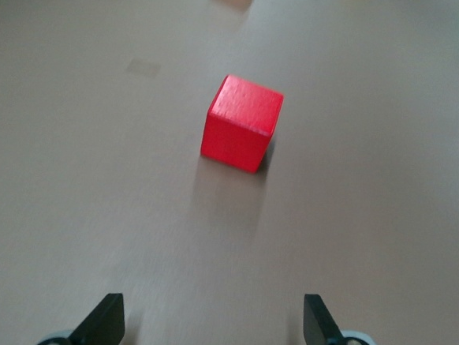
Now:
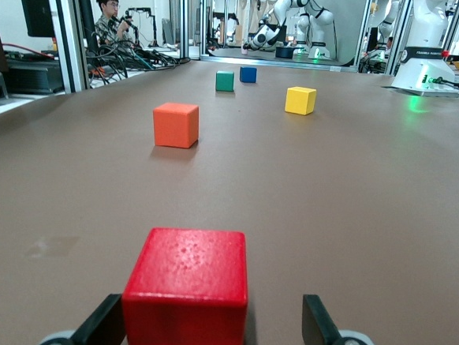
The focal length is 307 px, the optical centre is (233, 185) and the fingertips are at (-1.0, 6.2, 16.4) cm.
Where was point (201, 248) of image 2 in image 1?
[254, 96]
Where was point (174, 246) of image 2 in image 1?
[238, 91]
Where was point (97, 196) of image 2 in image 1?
[169, 31]
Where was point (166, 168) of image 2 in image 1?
[224, 14]
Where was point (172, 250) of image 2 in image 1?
[237, 93]
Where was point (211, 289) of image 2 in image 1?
[254, 122]
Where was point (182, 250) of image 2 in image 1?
[243, 95]
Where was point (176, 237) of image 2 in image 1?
[240, 85]
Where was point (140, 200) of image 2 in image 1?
[203, 43]
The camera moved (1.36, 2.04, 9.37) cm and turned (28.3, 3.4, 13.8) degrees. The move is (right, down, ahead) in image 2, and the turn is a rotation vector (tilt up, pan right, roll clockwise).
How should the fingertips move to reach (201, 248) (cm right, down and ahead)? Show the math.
In image 1: (254, 96)
Lens distortion: small
With the camera's turn undone = (254, 96) rotated by (-28.3, -3.4, -13.8) degrees = (232, 249)
Shift in x = 232 - 201 = 31 px
Pixels from centre = 232 - 233 = -1 px
Depth = (focal length * move right - pixels from centre * move ahead) / shift = (307 * 1.36 - (-1) * 9.37) / 31 = (417.52 - (-9.37)) / 31 = 426.89 / 31 = 13.8 cm
Right of the camera = (x - centre x) * depth / focal length = (201 - 233) * 13.8 / 307 = -1.4 cm
Down from the camera = (y - centre y) * depth / focal length = (248 - 185) * 13.8 / 307 = 2.8 cm
Offset = (right, down, depth) - fingertips = (-1.4, 2.8, 13.8) - (-1.0, 6.2, 16.4) = (-0.4, -3.4, -2.6) cm
Would the fingertips close on that exact spot? no
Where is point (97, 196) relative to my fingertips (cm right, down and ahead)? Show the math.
In image 1: (169, 31)
Lens distortion: small
With the camera's turn undone = (169, 31) rotated by (-28.3, -3.4, -13.8) degrees = (142, 211)
Shift in x = 142 - 97 = 45 px
Pixels from centre = 142 - 233 = -91 px
Depth = (focal length * move right - pixels from centre * move ahead) / shift = (307 * 1.36 - (-91) * 9.37) / 45 = (417.52 - (-852.67)) / 45 = 1270.19 / 45 = 28.2 cm
Right of the camera = (x - centre x) * depth / focal length = (97 - 233) * 28.2 / 307 = -12.5 cm
Down from the camera = (y - centre y) * depth / focal length = (196 - 185) * 28.2 / 307 = 1.0 cm
Offset = (right, down, depth) - fingertips = (-12.5, 1.0, 28.2) - (-1.0, 6.2, 16.4) = (-11.5, -5.2, 11.8) cm
Would the fingertips close on that exact spot? no
